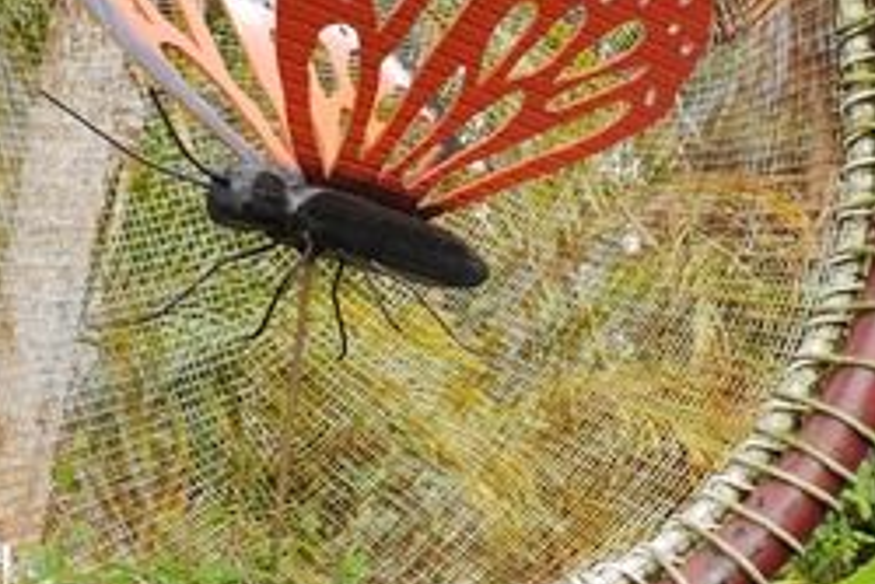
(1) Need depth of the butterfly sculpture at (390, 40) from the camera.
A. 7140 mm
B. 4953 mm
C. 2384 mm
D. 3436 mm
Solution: C. 2384 mm
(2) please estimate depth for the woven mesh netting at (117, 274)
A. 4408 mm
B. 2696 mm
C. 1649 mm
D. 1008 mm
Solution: B. 2696 mm
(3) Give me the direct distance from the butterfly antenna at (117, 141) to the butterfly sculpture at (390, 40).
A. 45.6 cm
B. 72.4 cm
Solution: A. 45.6 cm
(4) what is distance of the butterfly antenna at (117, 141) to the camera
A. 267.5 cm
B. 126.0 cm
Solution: A. 267.5 cm
